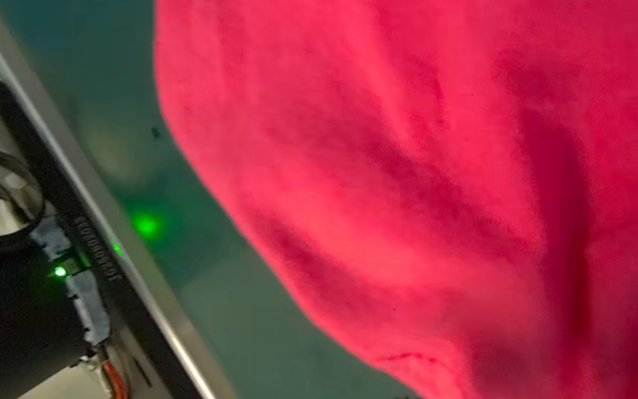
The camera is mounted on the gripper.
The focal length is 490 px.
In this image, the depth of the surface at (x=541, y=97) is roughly 7.0 cm.
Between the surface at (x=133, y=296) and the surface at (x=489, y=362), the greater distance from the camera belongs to the surface at (x=133, y=296).
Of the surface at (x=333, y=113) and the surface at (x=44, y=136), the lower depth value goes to the surface at (x=333, y=113).
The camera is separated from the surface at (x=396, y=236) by 9.8 cm.
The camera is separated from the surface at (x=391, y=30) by 8.4 cm.
